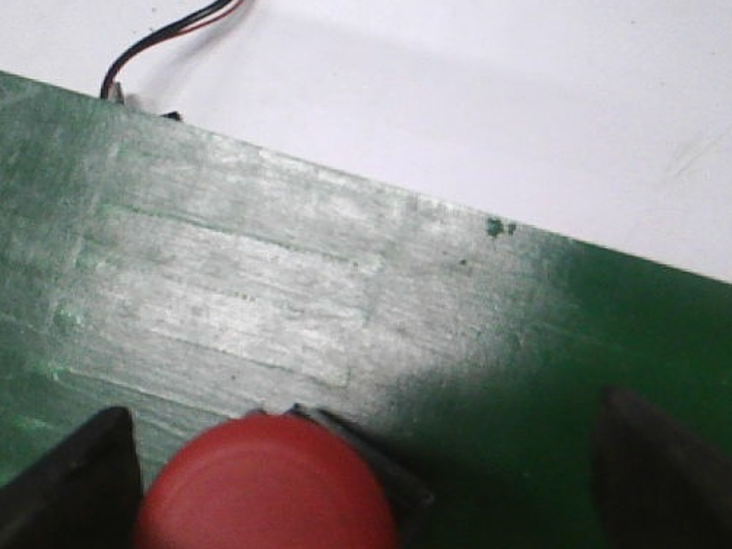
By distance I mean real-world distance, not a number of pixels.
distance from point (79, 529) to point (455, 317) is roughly 0.106 m
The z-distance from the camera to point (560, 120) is 0.262 m.
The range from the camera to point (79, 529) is 0.092 m.
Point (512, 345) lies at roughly 0.175 m from the camera.
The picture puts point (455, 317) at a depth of 0.177 m.
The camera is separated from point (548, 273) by 0.177 m.
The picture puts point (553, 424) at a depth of 0.170 m.
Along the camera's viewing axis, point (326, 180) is 0.187 m out.
